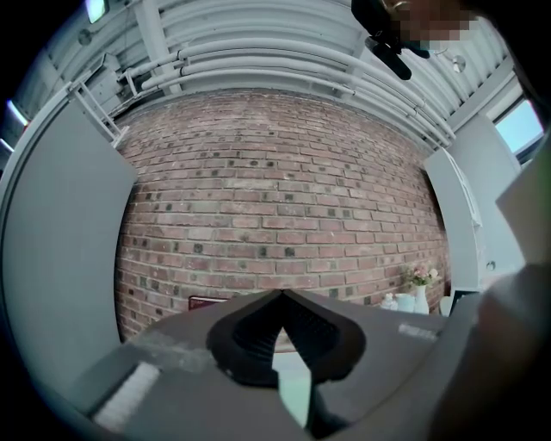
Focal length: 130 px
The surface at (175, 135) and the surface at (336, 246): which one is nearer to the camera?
The surface at (336, 246).
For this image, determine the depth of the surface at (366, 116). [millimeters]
895 mm.
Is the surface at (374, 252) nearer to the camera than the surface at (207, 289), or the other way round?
The surface at (207, 289).
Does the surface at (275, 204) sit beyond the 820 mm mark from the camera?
No.
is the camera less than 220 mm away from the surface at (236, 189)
No.
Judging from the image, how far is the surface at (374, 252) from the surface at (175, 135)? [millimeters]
1311 mm.
